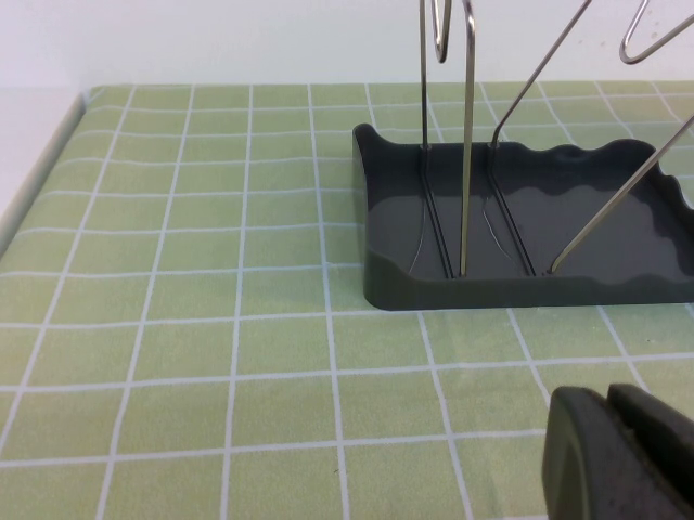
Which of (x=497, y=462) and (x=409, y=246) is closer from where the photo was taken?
(x=497, y=462)

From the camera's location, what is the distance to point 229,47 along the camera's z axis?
615 millimetres

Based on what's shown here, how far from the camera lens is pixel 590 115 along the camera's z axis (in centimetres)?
59.8

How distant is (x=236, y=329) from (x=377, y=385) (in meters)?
0.088

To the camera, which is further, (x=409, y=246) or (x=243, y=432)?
(x=409, y=246)

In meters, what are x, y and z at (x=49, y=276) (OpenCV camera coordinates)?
(-0.181, 0.005, 0.407)

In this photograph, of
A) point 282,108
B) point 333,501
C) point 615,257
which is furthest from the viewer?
point 282,108

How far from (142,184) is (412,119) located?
243 mm

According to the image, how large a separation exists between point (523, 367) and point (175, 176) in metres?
0.300

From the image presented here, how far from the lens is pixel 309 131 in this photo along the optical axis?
0.567 m

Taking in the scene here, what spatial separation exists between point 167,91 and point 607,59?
421 mm

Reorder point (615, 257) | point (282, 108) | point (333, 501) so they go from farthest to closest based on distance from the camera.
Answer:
point (282, 108) > point (615, 257) > point (333, 501)

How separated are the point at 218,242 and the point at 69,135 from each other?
0.780ft

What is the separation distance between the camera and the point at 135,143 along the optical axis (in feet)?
1.790

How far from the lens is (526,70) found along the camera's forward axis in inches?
24.79

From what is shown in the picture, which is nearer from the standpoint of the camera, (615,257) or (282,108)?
(615,257)

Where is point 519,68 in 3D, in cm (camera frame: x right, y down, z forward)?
(16.8, -19.1, 62.8)

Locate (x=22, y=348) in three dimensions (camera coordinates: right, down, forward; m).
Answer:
(-0.174, 0.043, 0.358)

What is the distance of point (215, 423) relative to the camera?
319 millimetres

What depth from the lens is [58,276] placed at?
1.336 ft

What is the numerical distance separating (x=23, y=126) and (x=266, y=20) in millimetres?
233

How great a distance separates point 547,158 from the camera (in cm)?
51.5

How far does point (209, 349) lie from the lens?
35.9 centimetres
